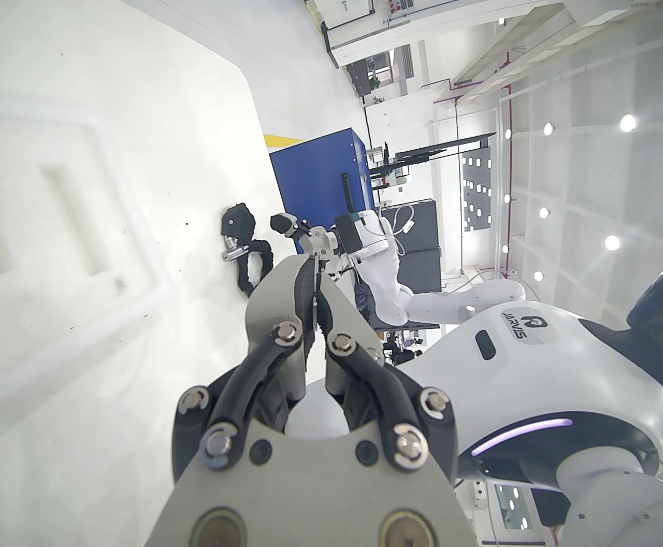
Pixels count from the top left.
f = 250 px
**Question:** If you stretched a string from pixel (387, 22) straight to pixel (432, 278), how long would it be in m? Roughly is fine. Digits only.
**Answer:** 4.4

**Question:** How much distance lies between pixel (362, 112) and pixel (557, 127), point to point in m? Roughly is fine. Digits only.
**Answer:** 4.2

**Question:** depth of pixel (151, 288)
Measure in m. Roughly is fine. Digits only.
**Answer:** 0.3

